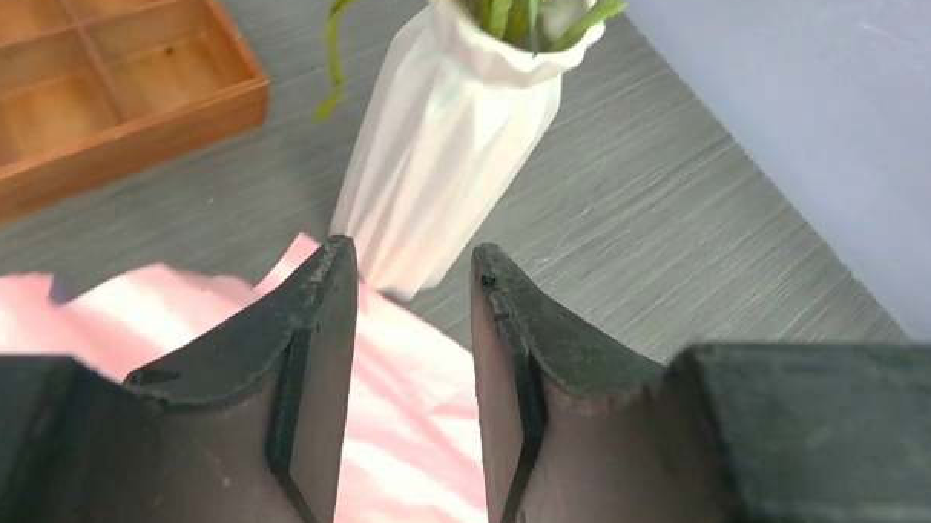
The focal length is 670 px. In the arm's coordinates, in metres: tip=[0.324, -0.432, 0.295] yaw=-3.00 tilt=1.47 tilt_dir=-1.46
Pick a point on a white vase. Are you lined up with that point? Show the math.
White vase: pixel (463, 103)
Where the gripper would land, going straight down: (289, 474)
Offset right in the image ≈ 0.035 m
Offset up in the image ≈ 0.099 m
Image right, in the arm's axes = (cos(yaw), sin(yaw)) = (cos(-3.00), sin(-3.00)) = (-0.990, -0.141)
Image up, in the arm's axes = (-sin(yaw), cos(yaw)) = (0.141, -0.990)
Move = offset right * image right + offset up * image up = 0.035 * (-0.990, -0.141) + 0.099 * (0.141, -0.990) = (-0.021, -0.103) m
Goal = tip + move = (0.324, -0.432) + (-0.021, -0.103) = (0.303, -0.535) m
Distance to move = sqrt((-0.021)^2 + (-0.103)^2) = 0.105 m
Lined up (within 0.02 m)? 0.105 >= 0.02, so no
